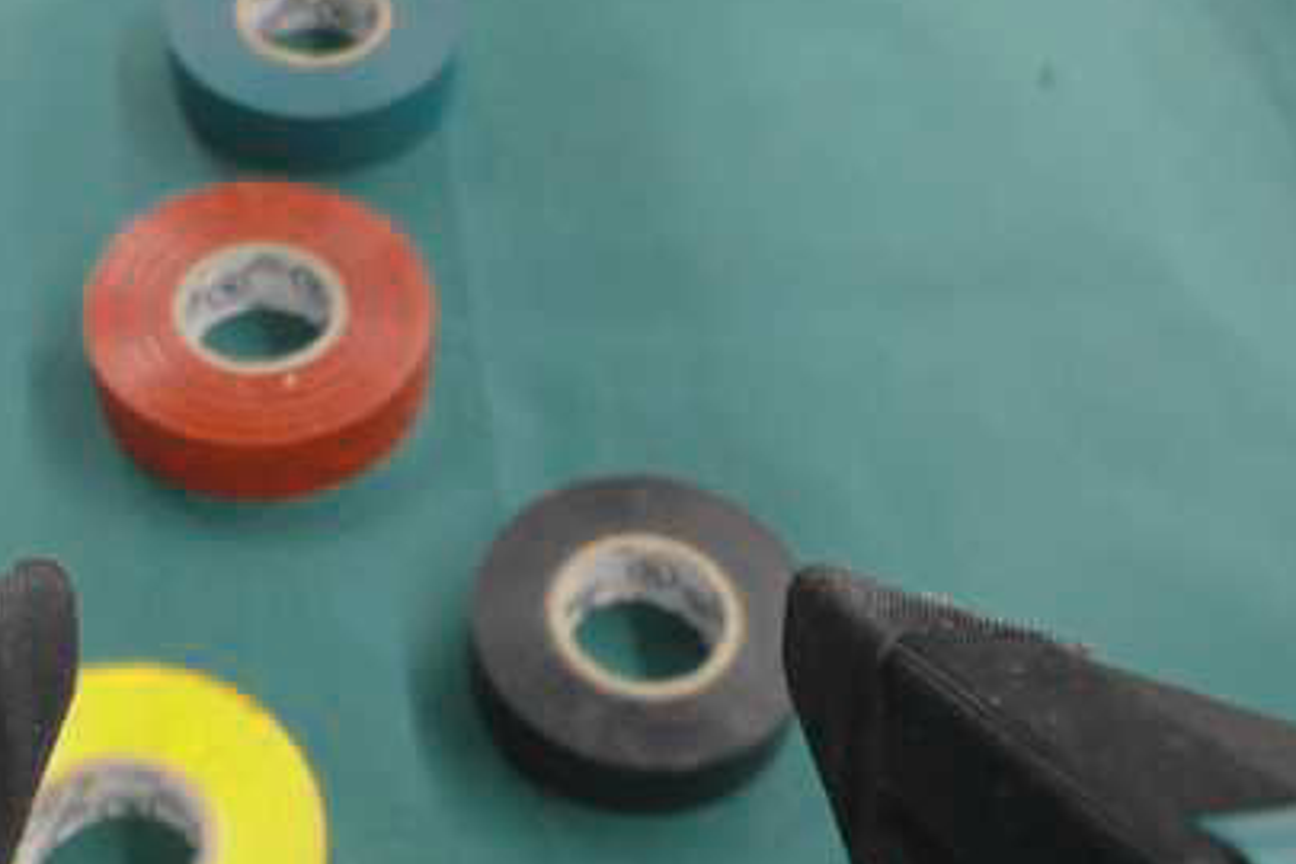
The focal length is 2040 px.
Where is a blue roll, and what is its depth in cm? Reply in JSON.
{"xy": [308, 36], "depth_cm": 51.8}
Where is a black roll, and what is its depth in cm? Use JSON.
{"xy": [644, 747], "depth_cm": 38.1}
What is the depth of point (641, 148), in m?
0.501
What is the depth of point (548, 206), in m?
0.489
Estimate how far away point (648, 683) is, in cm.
41.0
